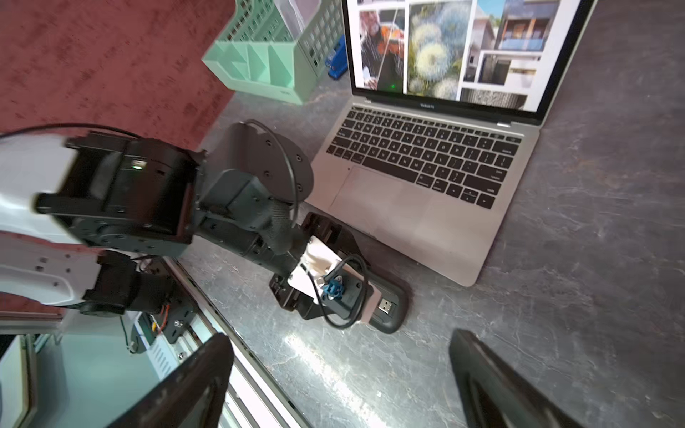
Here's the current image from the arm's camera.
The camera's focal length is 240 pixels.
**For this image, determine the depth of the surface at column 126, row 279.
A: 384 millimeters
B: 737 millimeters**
A

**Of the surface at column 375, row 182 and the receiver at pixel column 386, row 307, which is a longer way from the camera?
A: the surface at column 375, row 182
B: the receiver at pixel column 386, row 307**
A

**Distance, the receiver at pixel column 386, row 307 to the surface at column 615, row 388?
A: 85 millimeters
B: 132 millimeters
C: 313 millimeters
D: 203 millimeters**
D

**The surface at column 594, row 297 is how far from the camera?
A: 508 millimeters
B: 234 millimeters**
B

